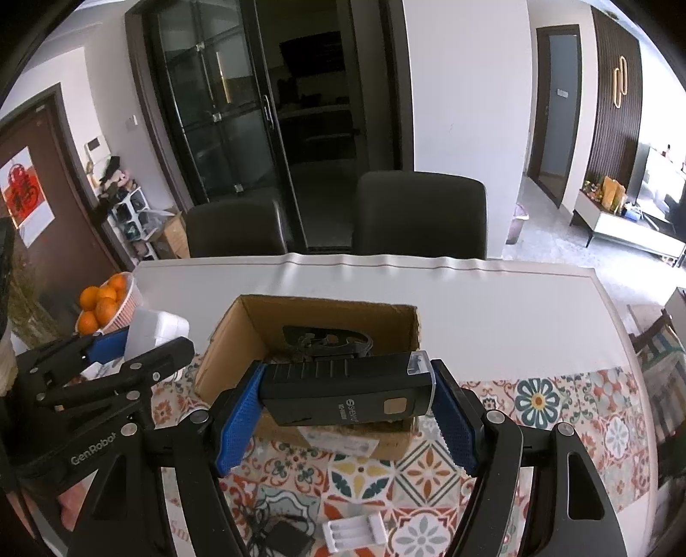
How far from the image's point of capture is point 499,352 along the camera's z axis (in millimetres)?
389

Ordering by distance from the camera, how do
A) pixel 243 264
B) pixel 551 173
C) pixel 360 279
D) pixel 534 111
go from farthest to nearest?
pixel 551 173 > pixel 534 111 > pixel 243 264 > pixel 360 279

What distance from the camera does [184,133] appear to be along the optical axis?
122.5 cm

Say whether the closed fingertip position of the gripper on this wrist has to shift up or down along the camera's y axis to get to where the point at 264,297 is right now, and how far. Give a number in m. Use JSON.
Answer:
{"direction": "up", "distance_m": 0.033}

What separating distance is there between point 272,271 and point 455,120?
1.089 metres

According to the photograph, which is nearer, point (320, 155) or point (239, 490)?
point (239, 490)

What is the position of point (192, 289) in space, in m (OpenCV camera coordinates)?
(-0.398, -0.015, 0.600)

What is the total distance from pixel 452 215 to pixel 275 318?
0.552 m

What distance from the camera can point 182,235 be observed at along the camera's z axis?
65.41 inches

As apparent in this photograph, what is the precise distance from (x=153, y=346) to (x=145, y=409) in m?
0.060

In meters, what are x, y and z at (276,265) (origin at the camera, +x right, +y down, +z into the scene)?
(-0.168, -0.070, 0.616)

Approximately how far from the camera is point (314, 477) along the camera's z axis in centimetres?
29.6

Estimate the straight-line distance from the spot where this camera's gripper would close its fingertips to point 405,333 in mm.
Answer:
203

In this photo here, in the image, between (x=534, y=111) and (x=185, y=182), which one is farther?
(x=534, y=111)

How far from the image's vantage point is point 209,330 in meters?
0.501

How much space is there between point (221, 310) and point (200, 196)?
59.14 inches

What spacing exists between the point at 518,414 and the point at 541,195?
3092 mm

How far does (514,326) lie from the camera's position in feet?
1.374

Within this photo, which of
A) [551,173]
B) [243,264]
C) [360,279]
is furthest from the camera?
[551,173]

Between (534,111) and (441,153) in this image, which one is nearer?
(441,153)

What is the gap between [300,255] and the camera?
627 mm

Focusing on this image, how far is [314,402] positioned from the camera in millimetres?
101

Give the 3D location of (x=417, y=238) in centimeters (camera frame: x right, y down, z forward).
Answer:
(19.7, -15.7, 70.9)

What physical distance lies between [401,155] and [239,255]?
960 millimetres

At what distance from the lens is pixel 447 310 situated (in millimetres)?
466

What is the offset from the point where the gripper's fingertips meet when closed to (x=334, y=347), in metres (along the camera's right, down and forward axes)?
(-0.007, -0.011, -0.002)

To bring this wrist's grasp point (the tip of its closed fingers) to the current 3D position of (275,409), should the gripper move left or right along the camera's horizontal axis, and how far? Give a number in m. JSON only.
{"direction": "left", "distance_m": 0.032}
